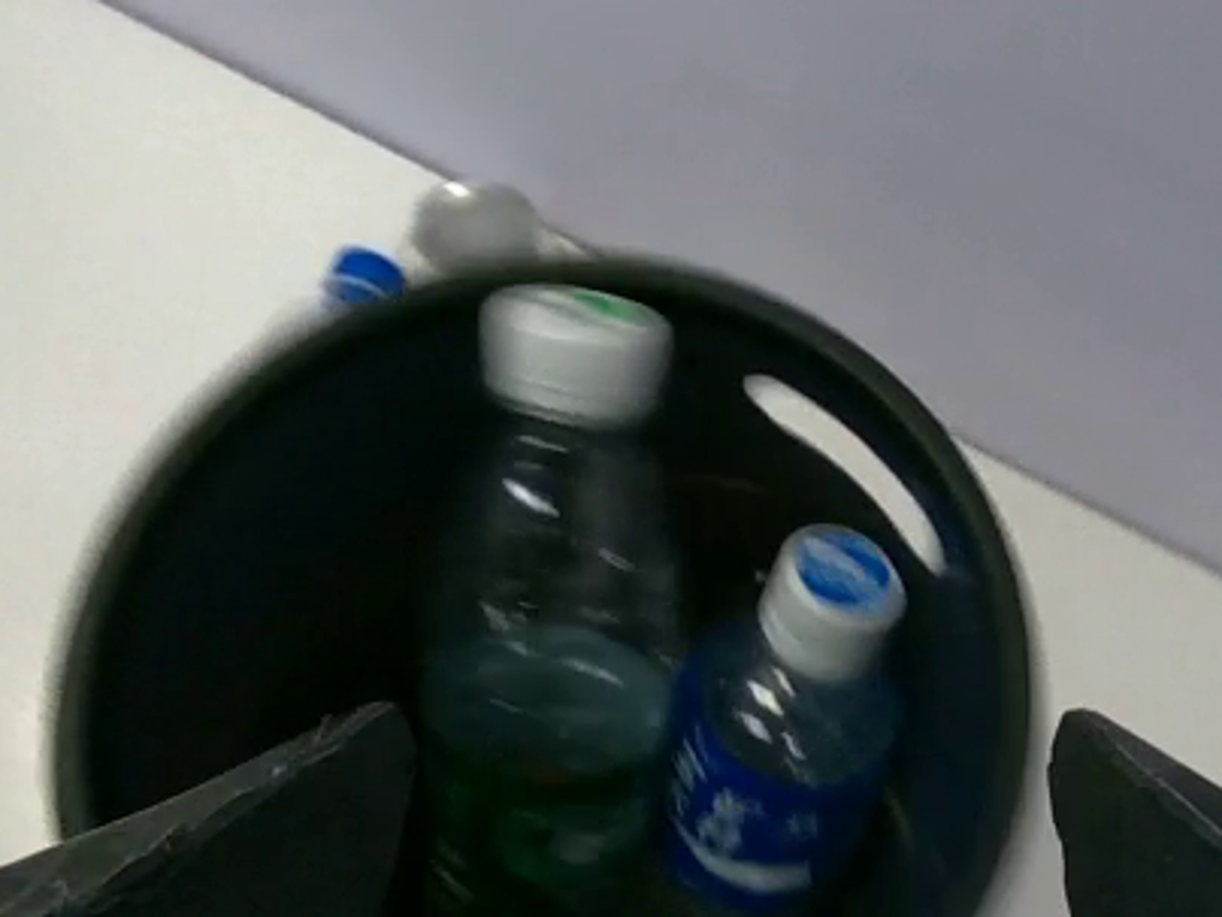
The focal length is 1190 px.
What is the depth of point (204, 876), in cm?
10.0
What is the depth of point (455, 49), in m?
0.488
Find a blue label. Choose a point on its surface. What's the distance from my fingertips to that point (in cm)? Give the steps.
Where the fingertips would meet: at (724, 737), depth ≈ 14.9 cm
Blue label: at (754, 836), depth ≈ 30.9 cm
Ahead = object depth - fingertip depth = 30.9 - 14.9 = 16.0 cm
Right of the fingertips ≈ 0.2 cm
Down from the fingertips ≈ 4.6 cm
Distance = √(ahead² + right² + down²) = √(16.0² + 0.2² + 4.6²) = 16.6 cm
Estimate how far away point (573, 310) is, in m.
0.277
